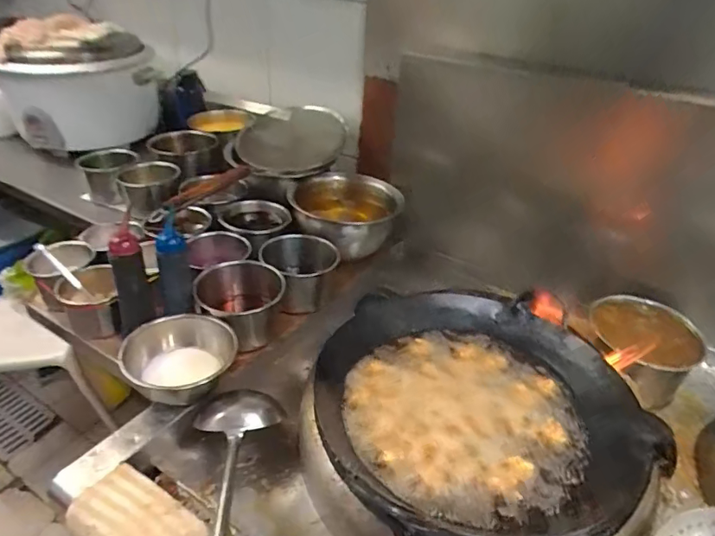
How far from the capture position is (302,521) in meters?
0.701

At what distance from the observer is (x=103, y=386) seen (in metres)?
1.449

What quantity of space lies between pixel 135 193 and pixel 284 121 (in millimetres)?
434

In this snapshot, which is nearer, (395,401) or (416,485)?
(416,485)

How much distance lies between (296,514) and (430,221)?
78.2 cm

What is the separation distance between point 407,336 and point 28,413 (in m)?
1.480

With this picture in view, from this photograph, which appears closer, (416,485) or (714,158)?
(416,485)

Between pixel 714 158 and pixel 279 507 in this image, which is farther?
pixel 714 158

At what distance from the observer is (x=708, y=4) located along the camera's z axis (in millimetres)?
1447

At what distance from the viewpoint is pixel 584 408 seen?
710 mm

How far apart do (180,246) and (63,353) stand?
2.536 ft

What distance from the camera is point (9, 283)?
1.451 metres

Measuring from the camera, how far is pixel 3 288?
1.462 meters

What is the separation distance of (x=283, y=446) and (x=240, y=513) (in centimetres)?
15.7

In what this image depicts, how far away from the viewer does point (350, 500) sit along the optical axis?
0.655m

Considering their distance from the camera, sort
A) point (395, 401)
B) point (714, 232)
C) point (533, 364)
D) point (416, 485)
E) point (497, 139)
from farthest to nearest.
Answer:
point (497, 139), point (714, 232), point (533, 364), point (395, 401), point (416, 485)

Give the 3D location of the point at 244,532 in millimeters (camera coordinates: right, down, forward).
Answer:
(-153, 358, 668)

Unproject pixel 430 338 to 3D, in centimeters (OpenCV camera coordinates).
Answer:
(12.4, 12.0, 84.1)

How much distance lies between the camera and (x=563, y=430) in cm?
69.1

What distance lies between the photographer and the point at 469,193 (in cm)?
123.1

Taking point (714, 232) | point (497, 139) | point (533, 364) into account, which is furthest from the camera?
point (497, 139)

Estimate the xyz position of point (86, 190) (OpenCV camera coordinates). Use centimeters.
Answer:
(-67.5, -19.3, 123.9)

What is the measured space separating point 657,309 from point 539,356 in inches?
11.67
